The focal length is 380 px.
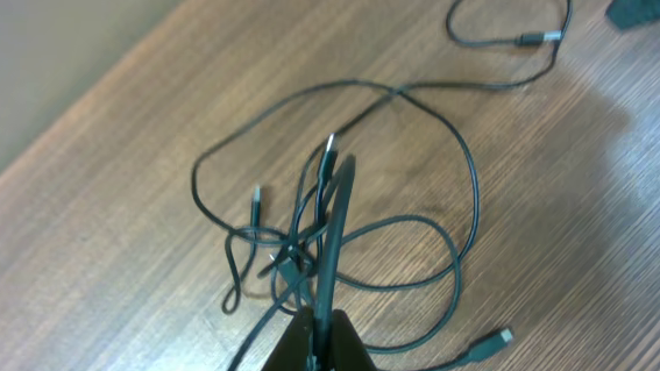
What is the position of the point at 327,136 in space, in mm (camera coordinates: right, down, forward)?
(-2, -43, 332)

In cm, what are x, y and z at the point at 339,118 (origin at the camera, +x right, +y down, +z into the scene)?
(0.8, -6.0, 33.6)

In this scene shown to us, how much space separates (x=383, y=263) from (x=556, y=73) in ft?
0.686

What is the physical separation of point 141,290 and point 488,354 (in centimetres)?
28.0

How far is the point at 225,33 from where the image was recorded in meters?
0.396

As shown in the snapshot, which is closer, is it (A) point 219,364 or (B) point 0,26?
(A) point 219,364

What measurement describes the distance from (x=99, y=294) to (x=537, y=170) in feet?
1.246

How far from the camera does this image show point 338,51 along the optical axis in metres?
0.359

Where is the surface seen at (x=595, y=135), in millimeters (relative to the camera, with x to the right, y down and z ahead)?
(201, -38, 286)

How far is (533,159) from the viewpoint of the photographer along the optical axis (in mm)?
290

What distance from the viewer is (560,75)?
1.008 ft

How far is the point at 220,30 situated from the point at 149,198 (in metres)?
0.190

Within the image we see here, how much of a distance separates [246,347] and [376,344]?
0.100 meters

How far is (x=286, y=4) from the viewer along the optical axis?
0.391m

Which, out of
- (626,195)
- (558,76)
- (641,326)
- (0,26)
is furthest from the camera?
(0,26)

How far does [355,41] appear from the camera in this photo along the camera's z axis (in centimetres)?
35.9

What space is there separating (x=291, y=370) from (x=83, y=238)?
0.367 metres

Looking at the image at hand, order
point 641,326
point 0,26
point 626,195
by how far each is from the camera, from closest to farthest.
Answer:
1. point 641,326
2. point 626,195
3. point 0,26

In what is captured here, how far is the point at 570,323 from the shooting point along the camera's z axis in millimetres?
250

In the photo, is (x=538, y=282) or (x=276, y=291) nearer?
(x=538, y=282)

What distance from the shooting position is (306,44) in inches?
14.52

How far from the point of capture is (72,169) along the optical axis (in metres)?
0.380

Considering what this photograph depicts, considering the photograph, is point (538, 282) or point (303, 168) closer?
point (538, 282)
